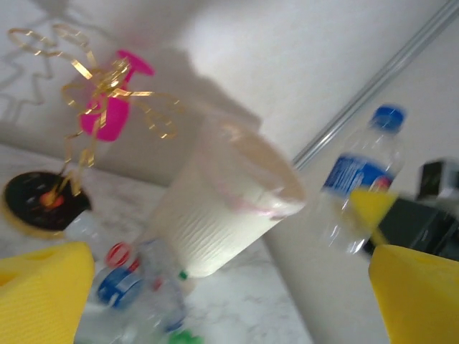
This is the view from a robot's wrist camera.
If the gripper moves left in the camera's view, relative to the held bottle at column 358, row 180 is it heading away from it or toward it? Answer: away from it
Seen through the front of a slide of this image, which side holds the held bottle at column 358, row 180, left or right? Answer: right
